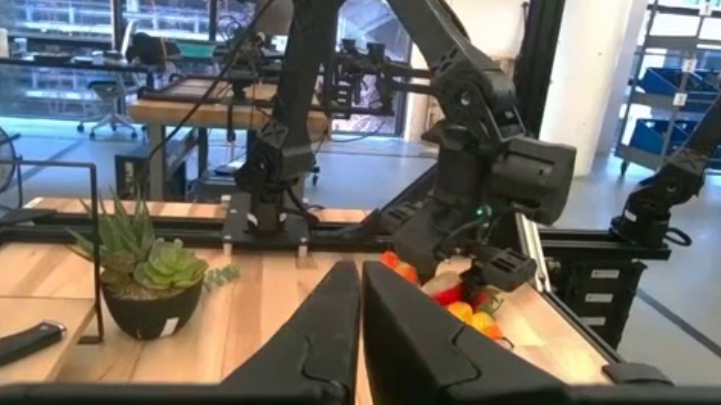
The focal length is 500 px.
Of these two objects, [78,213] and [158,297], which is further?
[78,213]

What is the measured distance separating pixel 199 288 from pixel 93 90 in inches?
143.98

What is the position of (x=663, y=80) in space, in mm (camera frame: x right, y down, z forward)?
(2268, -922, 3872)

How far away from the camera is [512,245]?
763 mm

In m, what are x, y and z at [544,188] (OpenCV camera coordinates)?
(0.169, -0.013, 0.473)

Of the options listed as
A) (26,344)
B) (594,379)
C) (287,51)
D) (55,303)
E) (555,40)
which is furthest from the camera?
(555,40)

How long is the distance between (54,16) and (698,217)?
198.48 inches

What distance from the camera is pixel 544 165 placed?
479mm

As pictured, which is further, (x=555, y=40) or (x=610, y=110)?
(x=610, y=110)

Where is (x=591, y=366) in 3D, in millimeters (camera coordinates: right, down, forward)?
(238, 169, 532)

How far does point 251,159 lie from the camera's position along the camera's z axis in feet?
2.25

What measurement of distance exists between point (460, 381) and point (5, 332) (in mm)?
463

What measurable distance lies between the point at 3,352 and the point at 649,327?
2465 millimetres

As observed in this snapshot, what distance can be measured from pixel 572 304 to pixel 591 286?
0.04m

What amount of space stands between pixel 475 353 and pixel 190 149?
8.839 feet

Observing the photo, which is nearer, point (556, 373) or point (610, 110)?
point (556, 373)

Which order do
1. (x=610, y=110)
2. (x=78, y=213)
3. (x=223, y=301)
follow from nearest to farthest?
(x=223, y=301) → (x=78, y=213) → (x=610, y=110)

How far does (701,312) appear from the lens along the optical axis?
7.986ft

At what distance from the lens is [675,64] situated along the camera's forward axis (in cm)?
388.2

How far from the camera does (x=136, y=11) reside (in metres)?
3.56

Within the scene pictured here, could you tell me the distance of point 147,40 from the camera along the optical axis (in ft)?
10.89

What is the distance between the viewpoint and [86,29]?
3.55m

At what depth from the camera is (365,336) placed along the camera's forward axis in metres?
0.09
